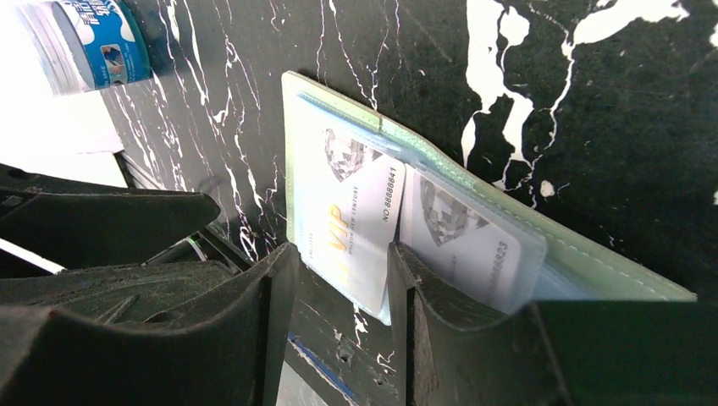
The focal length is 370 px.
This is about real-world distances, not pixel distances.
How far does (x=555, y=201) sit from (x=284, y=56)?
0.127 m

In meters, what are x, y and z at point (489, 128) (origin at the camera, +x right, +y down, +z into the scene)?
(0.038, -0.023, 0.107)

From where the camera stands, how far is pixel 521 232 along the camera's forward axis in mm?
102

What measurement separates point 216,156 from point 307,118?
15.0 cm

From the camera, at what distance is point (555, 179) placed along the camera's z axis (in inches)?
3.88

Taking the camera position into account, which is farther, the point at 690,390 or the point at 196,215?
the point at 196,215

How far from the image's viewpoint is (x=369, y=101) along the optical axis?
137 millimetres

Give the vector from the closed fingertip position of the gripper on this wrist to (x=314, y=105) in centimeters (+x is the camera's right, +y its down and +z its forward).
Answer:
(-1.1, -5.9, 0.1)

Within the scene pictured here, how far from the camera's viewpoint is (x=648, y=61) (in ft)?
0.245

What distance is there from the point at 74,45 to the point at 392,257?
28.7cm

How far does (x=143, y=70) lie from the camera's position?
30.1 cm

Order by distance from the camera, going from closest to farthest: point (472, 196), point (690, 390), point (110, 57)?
1. point (690, 390)
2. point (472, 196)
3. point (110, 57)

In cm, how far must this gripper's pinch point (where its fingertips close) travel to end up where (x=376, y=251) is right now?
1.7

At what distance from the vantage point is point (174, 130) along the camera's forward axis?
32.7 centimetres

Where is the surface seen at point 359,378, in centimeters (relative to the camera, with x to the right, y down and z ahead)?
(0.0, 12.1, 25.8)

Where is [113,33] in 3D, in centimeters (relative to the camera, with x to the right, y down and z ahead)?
(-18.6, -13.1, 27.4)

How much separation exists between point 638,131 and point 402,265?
6.8cm

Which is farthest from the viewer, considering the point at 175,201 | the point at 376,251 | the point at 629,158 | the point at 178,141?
the point at 178,141

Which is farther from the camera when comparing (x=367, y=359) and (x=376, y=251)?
(x=367, y=359)

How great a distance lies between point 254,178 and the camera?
0.795ft

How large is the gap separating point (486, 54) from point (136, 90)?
0.378 metres

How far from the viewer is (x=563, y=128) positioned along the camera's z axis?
0.302 ft

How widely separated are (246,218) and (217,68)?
0.376ft

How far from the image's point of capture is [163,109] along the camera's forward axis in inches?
12.84

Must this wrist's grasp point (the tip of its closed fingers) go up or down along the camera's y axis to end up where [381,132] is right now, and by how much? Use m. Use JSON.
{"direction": "up", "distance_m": 0.045}

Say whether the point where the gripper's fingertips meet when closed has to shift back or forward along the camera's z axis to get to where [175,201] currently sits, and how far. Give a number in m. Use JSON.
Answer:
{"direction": "forward", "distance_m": 0.028}

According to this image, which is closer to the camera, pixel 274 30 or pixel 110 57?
pixel 274 30
